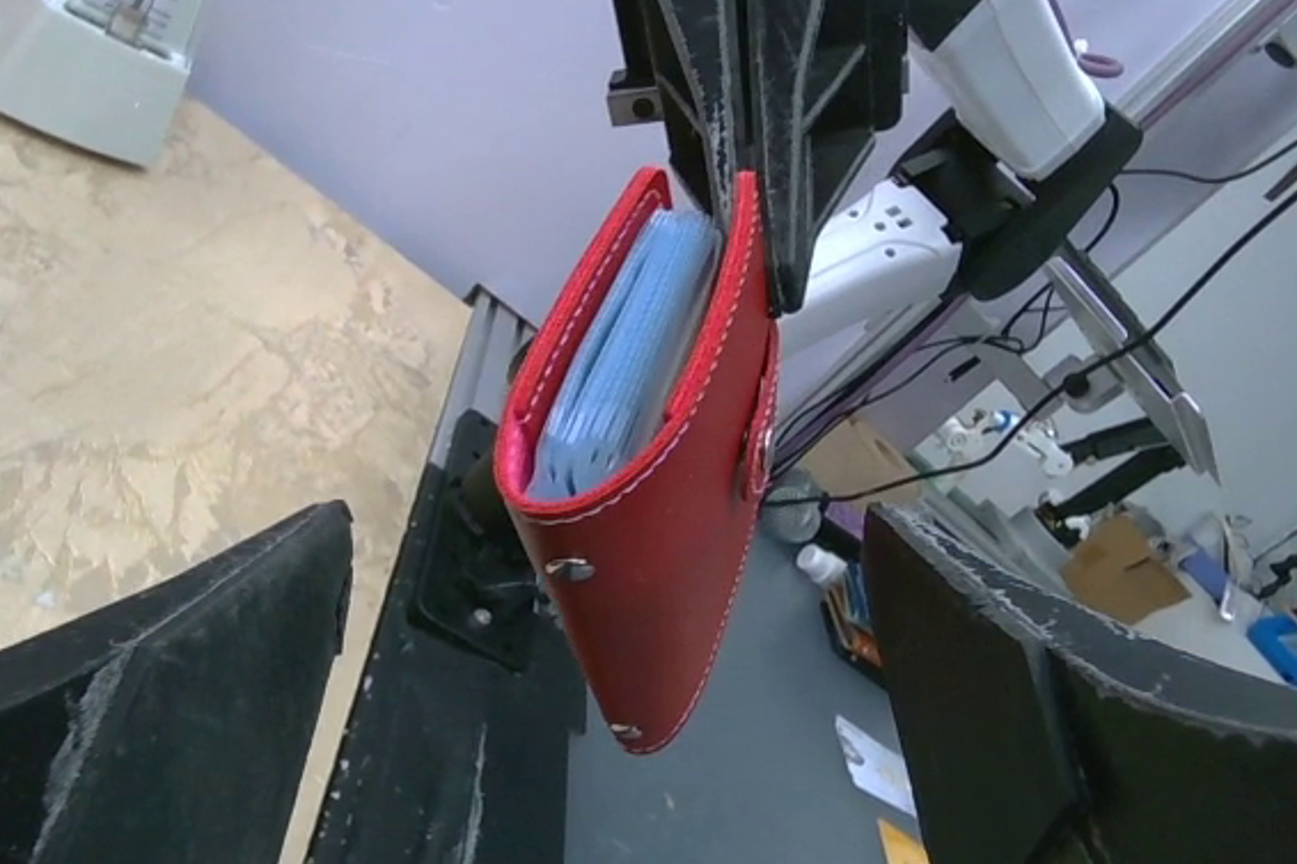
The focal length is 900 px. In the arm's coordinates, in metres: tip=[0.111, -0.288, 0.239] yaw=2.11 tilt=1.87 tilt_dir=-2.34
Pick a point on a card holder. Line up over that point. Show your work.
Card holder: pixel (640, 555)
Where the gripper would land: (602, 528)
Gap right in the picture ~ 0.002 m
Gap up in the picture ~ -0.015 m
Picture right, in the arm's axes = (cos(yaw), sin(yaw)) = (cos(2.11), sin(2.11)) = (-0.513, 0.858)
Picture up, in the arm's axes = (-sin(yaw), cos(yaw)) = (-0.858, -0.513)
Move = gap right * picture right + gap up * picture up = 0.002 * (-0.513, 0.858) + (-0.015) * (-0.858, -0.513) = (0.012, 0.009) m
New position = tip + move = (0.111, -0.288) + (0.012, 0.009) = (0.123, -0.279) m
Length of the move = sqrt(0.012**2 + 0.009**2) = 0.015 m
Lined up before moving (within 0.02 m)? 0.015 < 0.02, so yes
